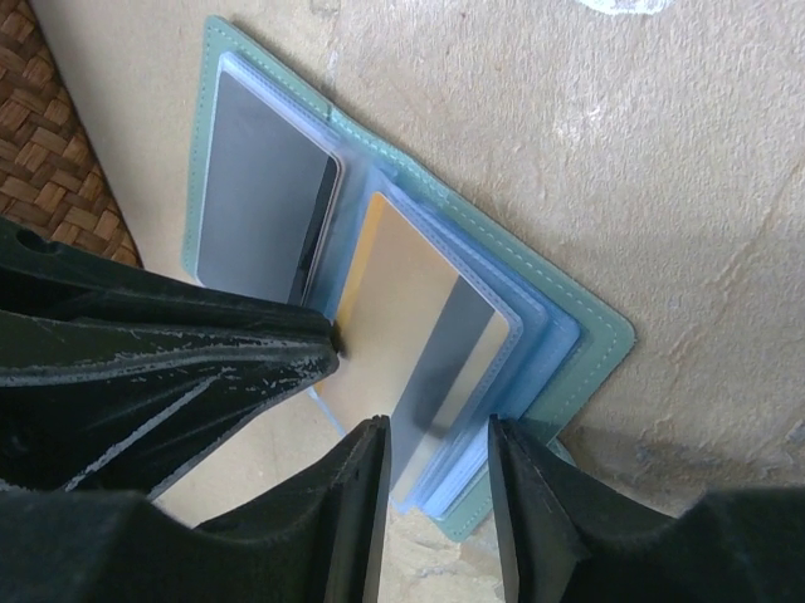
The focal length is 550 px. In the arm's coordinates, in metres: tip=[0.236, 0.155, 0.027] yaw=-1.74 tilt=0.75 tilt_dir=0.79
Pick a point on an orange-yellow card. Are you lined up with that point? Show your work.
Orange-yellow card: pixel (408, 314)
Spot straight below the gripper: (463, 424)
Gap right in the image ~ -0.017 m
Gap up in the image ~ 0.030 m
Image right, in the arm's axes = (cos(yaw), sin(yaw)) = (cos(-1.74), sin(-1.74)) = (-0.168, -0.986)
Image up, in the arm's axes = (-sin(yaw), cos(yaw)) = (0.986, -0.168)
Move = gap right * image right + gap up * image up = -0.017 * (-0.168, -0.986) + 0.030 * (0.986, -0.168) = (0.032, 0.012) m
Goal = tip + move = (0.236, 0.155) + (0.032, 0.012) = (0.268, 0.167) m
Distance to move = sqrt(0.032**2 + 0.012**2) = 0.034 m
Lined up (within 0.02 m)? 0.034 >= 0.02, so no
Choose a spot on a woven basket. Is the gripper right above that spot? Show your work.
Woven basket: pixel (18, 114)
Spot straight below the gripper: (463, 424)
Gap right in the image ~ -0.214 m
Gap up in the image ~ 0.085 m
Image right, in the arm's axes = (cos(yaw), sin(yaw)) = (cos(-1.74), sin(-1.74)) = (-0.168, -0.986)
Image up, in the arm's axes = (-sin(yaw), cos(yaw)) = (0.986, -0.168)
Move = gap right * image right + gap up * image up = -0.214 * (-0.168, -0.986) + 0.085 * (0.986, -0.168) = (0.120, 0.197) m
Goal = tip + move = (0.236, 0.155) + (0.120, 0.197) = (0.356, 0.352) m
Distance to move = sqrt(0.120**2 + 0.197**2) = 0.231 m
Lined up (within 0.02 m)? 0.231 >= 0.02, so no
